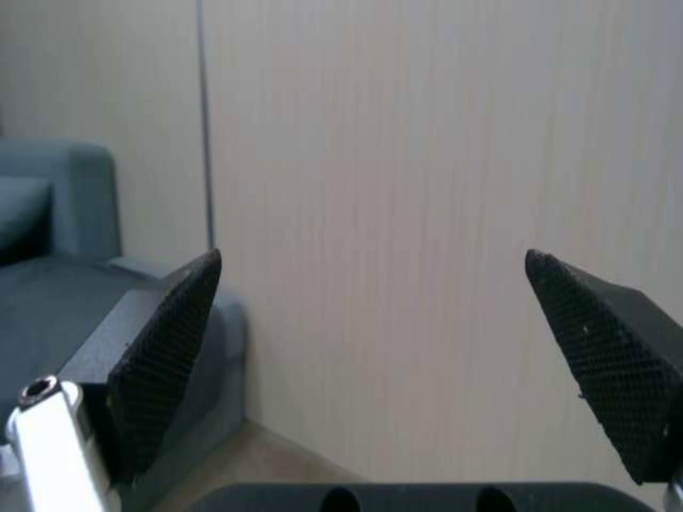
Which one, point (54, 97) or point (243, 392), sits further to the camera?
point (54, 97)

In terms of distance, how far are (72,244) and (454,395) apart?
3.949ft

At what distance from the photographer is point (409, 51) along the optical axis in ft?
2.034

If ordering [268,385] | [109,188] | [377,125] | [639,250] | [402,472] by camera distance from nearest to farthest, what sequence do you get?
[639,250] → [377,125] → [402,472] → [268,385] → [109,188]

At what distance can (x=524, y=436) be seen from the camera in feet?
2.143

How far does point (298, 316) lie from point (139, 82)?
69.2 centimetres

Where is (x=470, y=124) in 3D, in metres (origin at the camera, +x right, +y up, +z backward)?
(0.219, 0.169, -0.595)

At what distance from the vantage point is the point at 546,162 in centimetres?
55.2

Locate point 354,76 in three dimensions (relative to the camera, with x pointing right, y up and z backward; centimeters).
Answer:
(2.3, 26.3, -67.8)

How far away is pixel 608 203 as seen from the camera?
1.715ft

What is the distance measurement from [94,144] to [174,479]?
2.901ft

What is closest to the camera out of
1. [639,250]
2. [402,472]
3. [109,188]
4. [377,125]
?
[639,250]

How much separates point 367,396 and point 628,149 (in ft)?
1.959

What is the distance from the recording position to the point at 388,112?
660 millimetres

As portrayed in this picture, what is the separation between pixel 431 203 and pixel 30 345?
778mm

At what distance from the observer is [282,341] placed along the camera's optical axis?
91.4 centimetres

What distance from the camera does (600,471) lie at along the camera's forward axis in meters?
0.603

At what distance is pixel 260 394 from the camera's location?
994 mm

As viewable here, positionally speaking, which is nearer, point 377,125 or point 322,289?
point 377,125

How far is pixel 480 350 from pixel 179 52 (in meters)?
0.893

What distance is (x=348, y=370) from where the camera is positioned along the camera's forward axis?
827 mm

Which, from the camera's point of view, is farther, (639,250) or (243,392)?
(243,392)

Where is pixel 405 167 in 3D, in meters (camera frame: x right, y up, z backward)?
(0.119, 0.127, -0.665)
